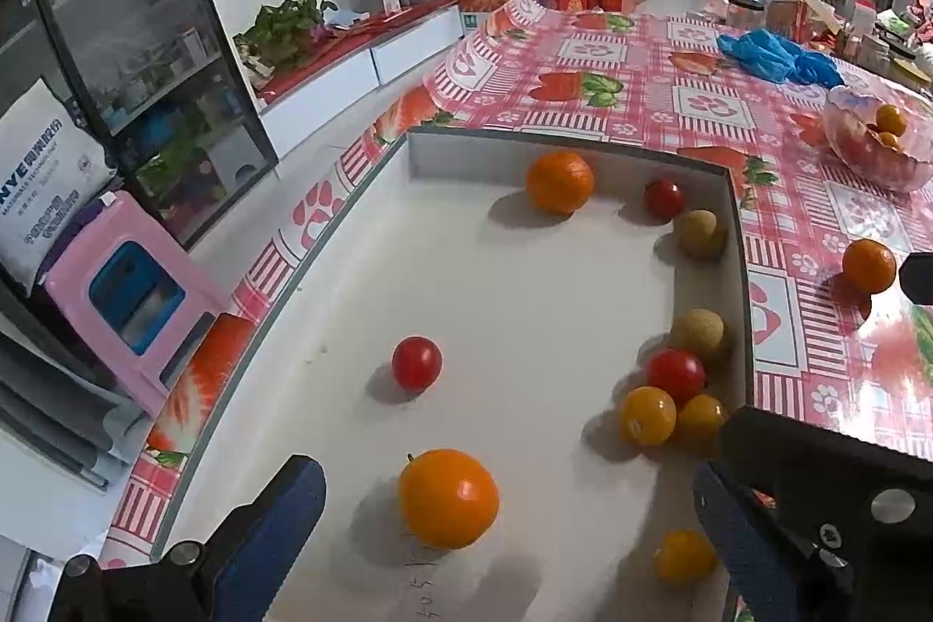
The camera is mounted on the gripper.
[request] Does the red tomato seen at (416, 363) fit in 2 inches of space side to side? (Y/N)
[reply] Y.
[request] Distance of the red tomato seen at (416, 363) from the lens (inches)?
[reply] Around 7.2 inches.
